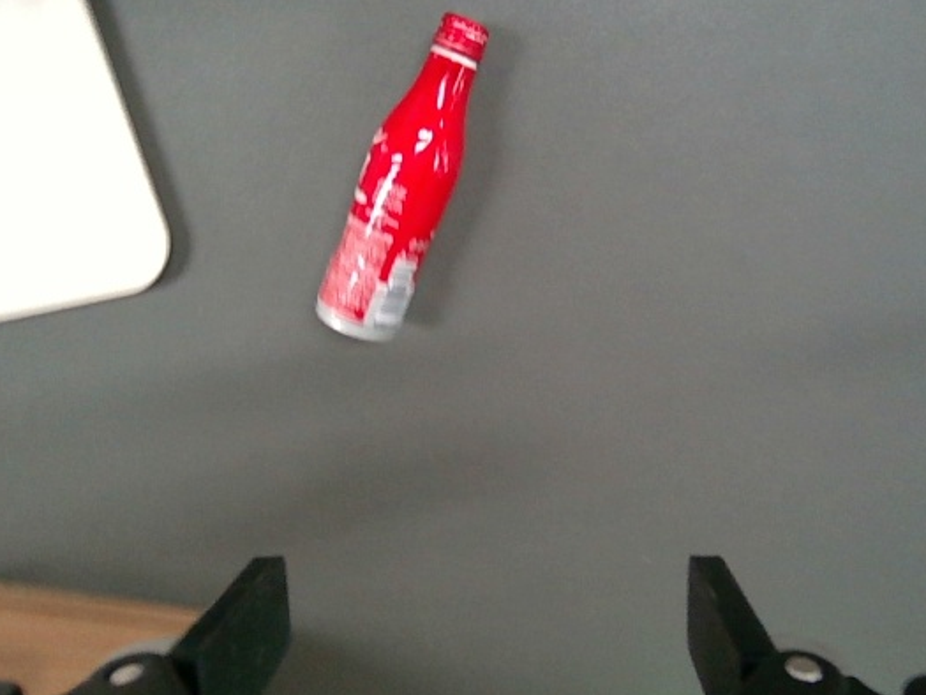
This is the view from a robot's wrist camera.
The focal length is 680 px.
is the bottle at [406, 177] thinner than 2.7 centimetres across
Nope

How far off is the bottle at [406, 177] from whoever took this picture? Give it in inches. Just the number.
14.6

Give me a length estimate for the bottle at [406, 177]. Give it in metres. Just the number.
0.185

